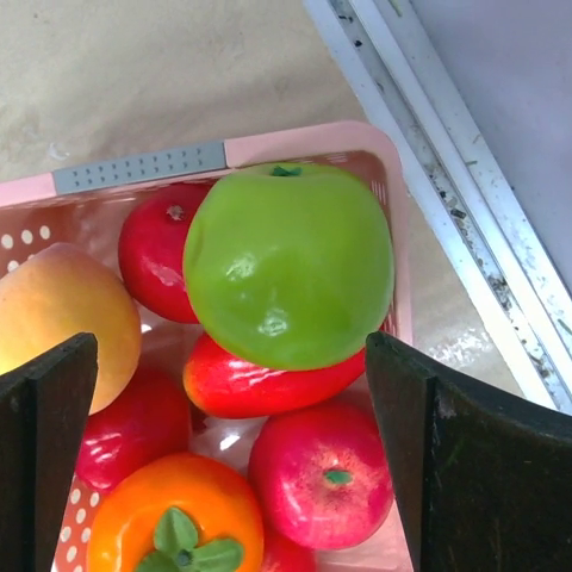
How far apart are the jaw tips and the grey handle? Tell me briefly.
About 8.8 centimetres from the grey handle.
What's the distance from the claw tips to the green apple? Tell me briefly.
Around 3.0 centimetres, I'd say.
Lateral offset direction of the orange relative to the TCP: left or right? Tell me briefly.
It's left for the orange.
